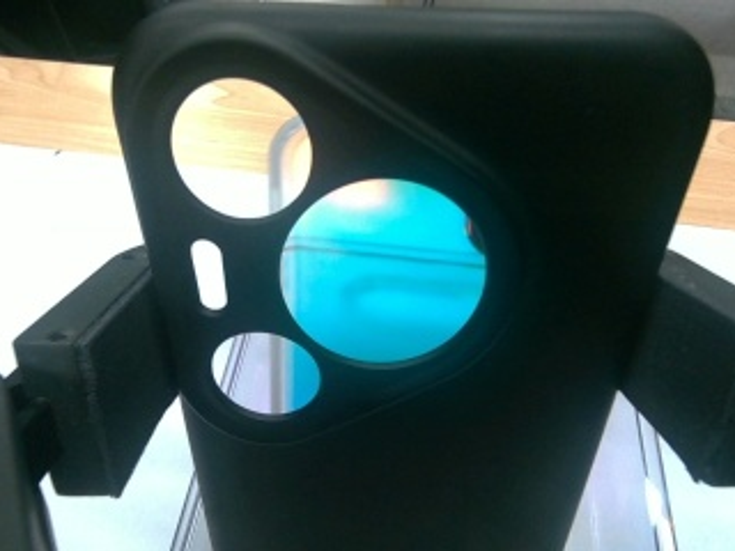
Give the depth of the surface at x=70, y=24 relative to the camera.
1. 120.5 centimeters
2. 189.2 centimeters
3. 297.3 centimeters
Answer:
1
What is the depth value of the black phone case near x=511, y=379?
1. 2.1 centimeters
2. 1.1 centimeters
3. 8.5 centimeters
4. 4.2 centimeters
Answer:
3
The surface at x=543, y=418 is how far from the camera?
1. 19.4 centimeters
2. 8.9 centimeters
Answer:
2
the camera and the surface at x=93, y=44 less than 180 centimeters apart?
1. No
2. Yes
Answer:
2
